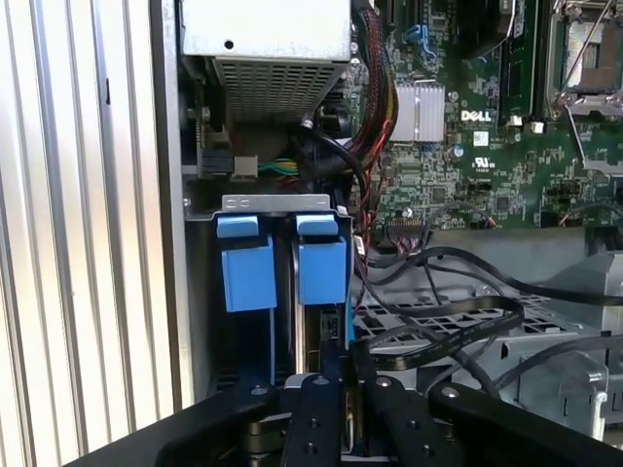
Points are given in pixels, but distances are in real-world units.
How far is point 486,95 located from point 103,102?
298 mm

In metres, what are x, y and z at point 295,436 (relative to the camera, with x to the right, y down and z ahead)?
(-0.003, 0.041, 0.079)

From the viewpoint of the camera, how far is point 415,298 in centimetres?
33.1

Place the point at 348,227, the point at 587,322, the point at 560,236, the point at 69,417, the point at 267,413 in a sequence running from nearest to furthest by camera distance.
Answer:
the point at 267,413, the point at 348,227, the point at 587,322, the point at 69,417, the point at 560,236

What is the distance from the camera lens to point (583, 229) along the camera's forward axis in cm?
35.1

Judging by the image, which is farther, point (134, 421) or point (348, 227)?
point (134, 421)

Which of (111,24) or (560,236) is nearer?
(111,24)

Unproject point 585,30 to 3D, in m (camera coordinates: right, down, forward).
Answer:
(0.226, -0.171, 0.314)

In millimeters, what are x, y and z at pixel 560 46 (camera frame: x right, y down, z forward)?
(204, -158, 312)

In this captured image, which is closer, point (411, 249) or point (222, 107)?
point (222, 107)

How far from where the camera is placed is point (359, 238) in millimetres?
263

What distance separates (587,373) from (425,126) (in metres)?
0.194

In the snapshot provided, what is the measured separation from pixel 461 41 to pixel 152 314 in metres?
0.313

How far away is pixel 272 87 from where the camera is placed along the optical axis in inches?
7.12

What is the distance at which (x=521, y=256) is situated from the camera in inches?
13.65

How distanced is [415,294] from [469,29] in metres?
0.205

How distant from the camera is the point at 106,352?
0.994 ft

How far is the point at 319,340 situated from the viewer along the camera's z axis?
0.568ft

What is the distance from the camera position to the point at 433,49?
0.296m

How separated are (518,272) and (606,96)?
0.542 feet

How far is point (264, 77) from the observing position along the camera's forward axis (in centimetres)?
16.4

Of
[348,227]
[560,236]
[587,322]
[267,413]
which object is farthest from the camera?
[560,236]

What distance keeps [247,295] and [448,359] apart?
150 millimetres
